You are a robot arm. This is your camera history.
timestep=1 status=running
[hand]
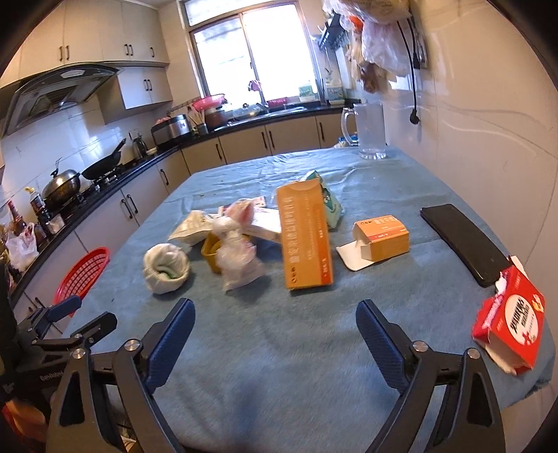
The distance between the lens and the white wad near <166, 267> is 243 mm.
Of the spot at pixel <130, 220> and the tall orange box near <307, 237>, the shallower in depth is the tall orange box near <307, 237>.
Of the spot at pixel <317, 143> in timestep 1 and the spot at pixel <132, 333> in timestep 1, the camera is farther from the spot at pixel <317, 143> in timestep 1.
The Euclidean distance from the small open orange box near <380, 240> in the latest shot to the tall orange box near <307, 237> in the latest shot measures 86 mm.
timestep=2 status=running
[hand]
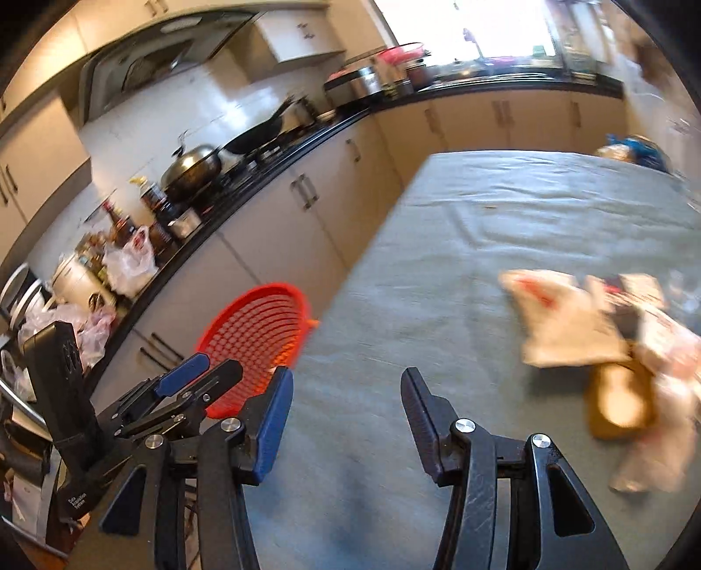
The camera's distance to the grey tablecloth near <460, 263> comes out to 265 mm.
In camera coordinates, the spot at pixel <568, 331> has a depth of 125 mm.
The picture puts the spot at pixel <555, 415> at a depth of 132 mm.
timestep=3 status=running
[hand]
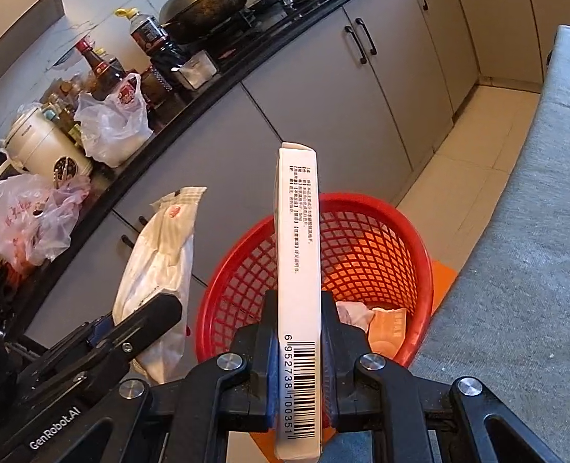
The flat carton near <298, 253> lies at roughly 102 mm from the camera.
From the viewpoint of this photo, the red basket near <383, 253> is 294 mm away.
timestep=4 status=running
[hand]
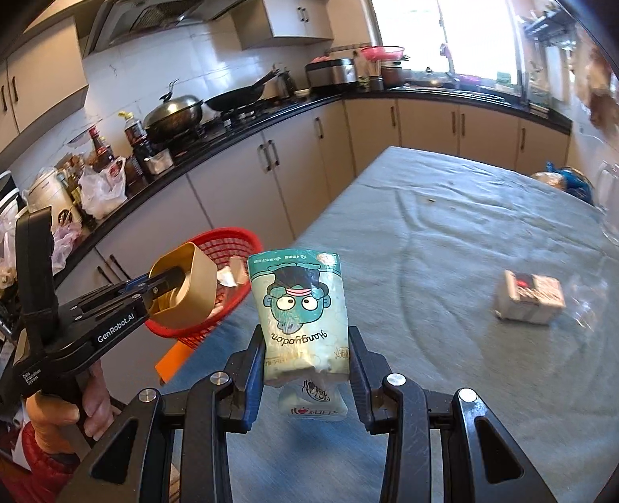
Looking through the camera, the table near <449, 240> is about 279 mm away.
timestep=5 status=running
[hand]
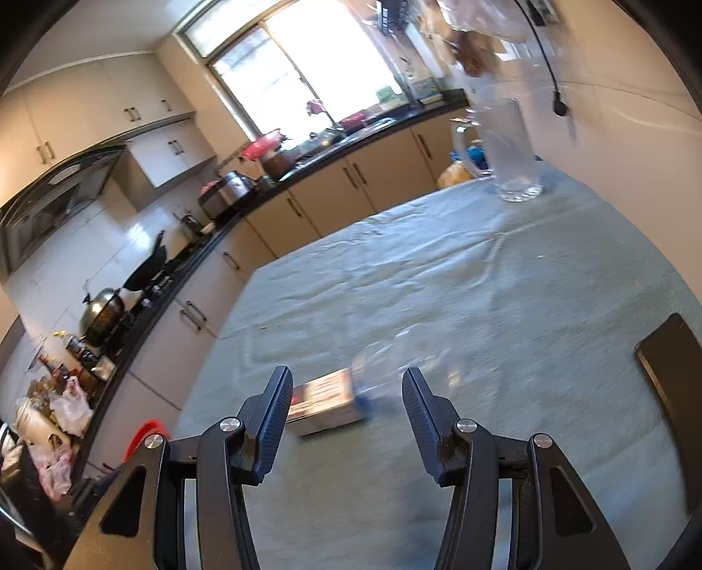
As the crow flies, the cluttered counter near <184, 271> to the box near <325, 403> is 1154 mm.
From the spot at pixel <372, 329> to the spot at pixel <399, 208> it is 294 mm.
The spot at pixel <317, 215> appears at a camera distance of 1476 mm.
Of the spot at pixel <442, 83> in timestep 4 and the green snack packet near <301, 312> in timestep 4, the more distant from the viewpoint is the spot at pixel <442, 83> in timestep 4.
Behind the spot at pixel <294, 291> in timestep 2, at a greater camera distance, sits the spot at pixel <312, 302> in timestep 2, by 771 mm.
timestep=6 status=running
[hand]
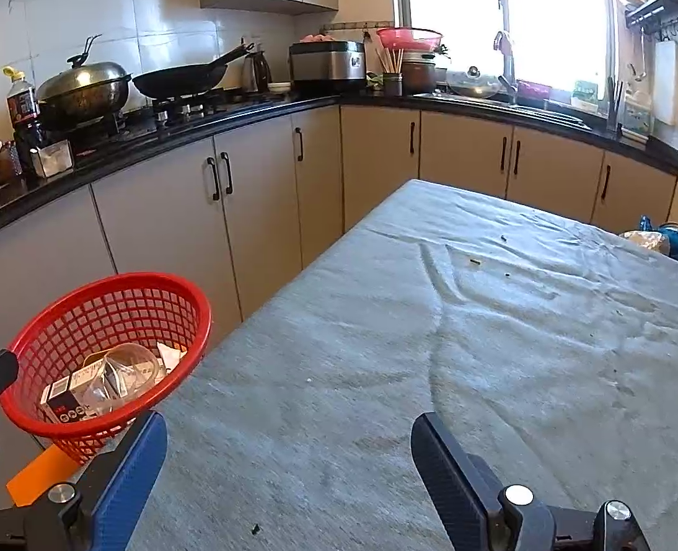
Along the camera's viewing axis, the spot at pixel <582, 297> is 340 mm out.
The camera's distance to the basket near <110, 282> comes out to 344 mm.
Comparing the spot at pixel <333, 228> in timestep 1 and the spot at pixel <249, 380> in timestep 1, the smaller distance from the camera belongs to the spot at pixel <249, 380> in timestep 1.
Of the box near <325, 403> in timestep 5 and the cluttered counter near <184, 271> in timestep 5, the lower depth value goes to the box.
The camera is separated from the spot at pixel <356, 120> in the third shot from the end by 1407 mm.
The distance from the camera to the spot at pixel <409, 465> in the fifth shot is 172 mm.
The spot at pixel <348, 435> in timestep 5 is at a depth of 217 mm.
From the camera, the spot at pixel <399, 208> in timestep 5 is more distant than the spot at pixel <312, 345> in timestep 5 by 157 mm.
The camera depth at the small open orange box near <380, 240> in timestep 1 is 217 mm.
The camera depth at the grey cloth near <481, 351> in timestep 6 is 273 mm.
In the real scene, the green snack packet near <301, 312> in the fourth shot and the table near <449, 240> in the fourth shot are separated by 257 mm, point to point.
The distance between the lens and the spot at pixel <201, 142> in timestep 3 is 645 mm.
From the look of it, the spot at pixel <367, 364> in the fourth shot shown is 83 mm from the camera.
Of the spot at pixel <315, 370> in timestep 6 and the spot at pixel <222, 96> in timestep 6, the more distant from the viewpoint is the spot at pixel <222, 96> in timestep 6.
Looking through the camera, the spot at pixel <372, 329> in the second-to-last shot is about 299 mm away.
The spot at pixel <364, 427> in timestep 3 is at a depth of 67 mm.
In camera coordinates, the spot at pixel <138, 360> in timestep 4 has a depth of 665 mm.
